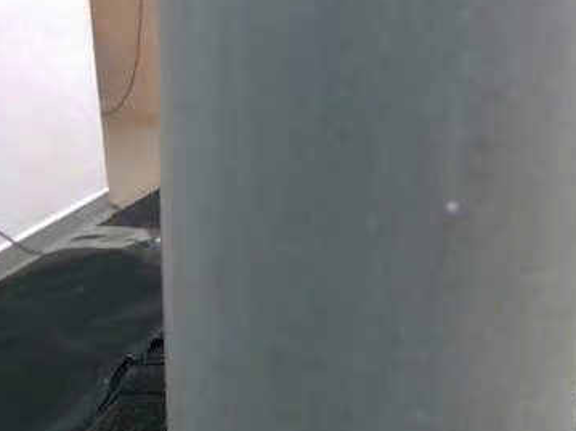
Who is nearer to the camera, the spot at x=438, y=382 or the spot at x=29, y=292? spot at x=438, y=382
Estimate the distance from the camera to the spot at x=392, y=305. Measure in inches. 2.0
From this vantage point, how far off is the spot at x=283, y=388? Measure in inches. 2.0
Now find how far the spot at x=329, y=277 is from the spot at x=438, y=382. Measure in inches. 0.5
